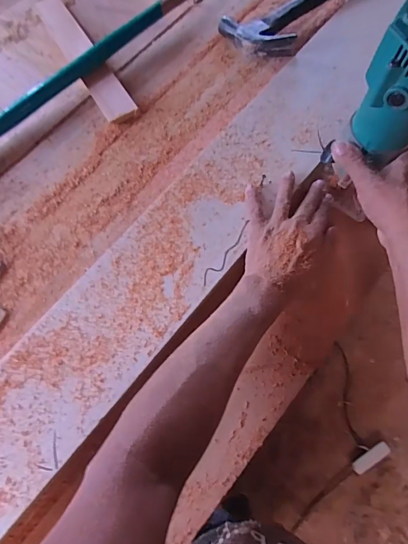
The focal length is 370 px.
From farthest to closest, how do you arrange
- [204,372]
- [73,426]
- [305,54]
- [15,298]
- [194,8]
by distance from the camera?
[194,8] → [305,54] → [15,298] → [73,426] → [204,372]

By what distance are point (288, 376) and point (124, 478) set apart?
226 mm

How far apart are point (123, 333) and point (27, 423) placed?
13.8cm

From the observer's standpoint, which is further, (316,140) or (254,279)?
(316,140)

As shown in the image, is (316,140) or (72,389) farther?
(316,140)

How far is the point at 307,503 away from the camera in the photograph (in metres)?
1.128

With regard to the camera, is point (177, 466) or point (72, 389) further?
point (72, 389)

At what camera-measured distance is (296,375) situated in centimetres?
42.8

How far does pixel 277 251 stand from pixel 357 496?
3.337ft

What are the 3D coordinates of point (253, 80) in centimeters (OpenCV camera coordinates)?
(7.7, -30.1, 57.1)

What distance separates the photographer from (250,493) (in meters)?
1.174

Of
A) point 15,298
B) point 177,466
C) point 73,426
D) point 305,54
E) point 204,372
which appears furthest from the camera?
point 305,54

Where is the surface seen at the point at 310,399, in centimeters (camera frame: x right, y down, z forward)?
(35.9, 42.8, 126.2)

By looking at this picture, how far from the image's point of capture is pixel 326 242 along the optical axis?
0.443 meters

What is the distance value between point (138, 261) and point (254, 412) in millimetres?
223

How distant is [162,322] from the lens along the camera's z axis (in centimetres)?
43.2

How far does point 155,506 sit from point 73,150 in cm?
47.4

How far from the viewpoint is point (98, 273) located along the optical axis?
0.456 meters

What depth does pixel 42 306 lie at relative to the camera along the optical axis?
0.464 m

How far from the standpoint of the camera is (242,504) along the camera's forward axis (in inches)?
45.90

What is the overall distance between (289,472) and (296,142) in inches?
41.77

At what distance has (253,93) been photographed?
563mm

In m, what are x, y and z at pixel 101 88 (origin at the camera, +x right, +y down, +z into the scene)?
(-0.162, -0.288, 0.562)
